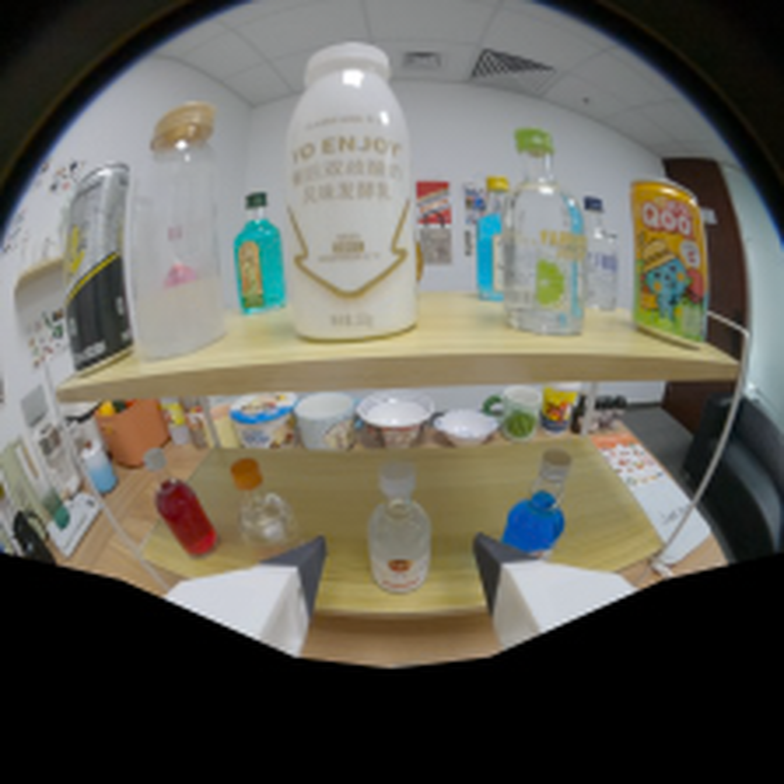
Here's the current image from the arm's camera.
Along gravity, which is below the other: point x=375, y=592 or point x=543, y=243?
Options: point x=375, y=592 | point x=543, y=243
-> point x=375, y=592
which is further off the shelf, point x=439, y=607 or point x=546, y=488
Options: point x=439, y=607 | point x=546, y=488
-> point x=546, y=488
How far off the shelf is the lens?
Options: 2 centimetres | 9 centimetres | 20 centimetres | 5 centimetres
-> 20 centimetres
